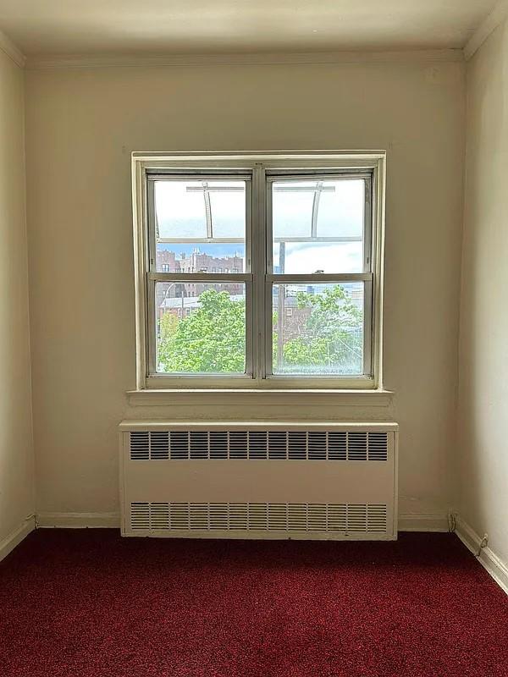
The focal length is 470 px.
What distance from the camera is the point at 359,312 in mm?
2900

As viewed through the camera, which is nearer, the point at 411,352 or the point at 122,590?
the point at 122,590

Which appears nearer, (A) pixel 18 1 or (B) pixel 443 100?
(A) pixel 18 1

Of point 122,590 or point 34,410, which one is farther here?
point 34,410

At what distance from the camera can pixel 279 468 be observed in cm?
270

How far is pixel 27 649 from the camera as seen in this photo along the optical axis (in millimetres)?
1824

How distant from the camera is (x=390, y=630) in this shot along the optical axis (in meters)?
1.92

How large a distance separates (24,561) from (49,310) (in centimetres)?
138

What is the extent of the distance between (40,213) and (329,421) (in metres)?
2.09

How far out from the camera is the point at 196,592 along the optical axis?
7.16ft

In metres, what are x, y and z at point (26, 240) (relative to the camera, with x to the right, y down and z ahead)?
(-1.34, -0.58, 2.76)

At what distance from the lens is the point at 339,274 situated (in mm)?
2875

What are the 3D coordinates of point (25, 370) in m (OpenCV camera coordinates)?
(-1.35, 0.19, 2.78)

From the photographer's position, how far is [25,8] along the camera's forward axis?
226 cm

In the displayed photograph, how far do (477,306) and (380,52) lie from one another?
152 cm

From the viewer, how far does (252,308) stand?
9.58ft

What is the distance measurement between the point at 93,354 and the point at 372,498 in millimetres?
1836

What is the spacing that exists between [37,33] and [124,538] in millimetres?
2802

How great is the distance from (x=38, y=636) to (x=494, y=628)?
1862mm

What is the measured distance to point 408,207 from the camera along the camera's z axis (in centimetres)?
270

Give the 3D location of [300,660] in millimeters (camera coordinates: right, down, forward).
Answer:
(176, 1210, 1761)
